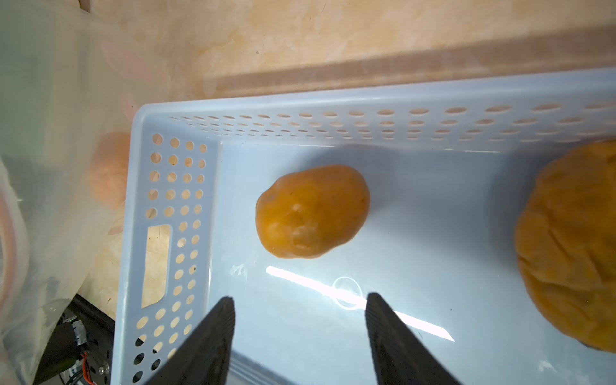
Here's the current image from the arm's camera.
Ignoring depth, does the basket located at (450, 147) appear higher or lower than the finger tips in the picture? higher
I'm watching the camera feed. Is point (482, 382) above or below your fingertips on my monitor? below
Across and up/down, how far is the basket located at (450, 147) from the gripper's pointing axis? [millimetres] 103 mm right / 43 mm up
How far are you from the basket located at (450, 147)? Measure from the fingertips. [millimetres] 139 mm
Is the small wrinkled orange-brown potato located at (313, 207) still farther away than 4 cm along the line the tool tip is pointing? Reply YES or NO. YES
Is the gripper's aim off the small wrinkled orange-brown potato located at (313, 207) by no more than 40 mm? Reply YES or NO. YES
